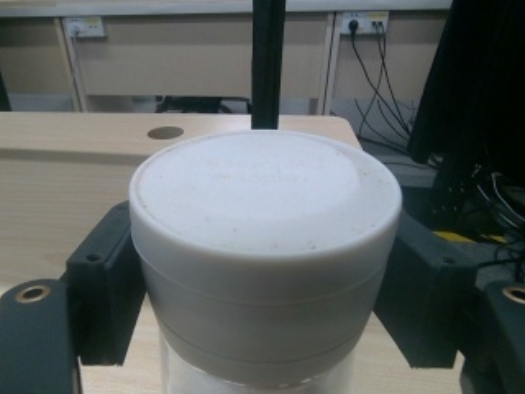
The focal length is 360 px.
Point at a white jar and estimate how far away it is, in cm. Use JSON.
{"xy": [264, 247], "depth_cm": 5.8}
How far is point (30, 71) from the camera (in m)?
1.752
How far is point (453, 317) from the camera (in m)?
0.069
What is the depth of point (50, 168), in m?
0.365
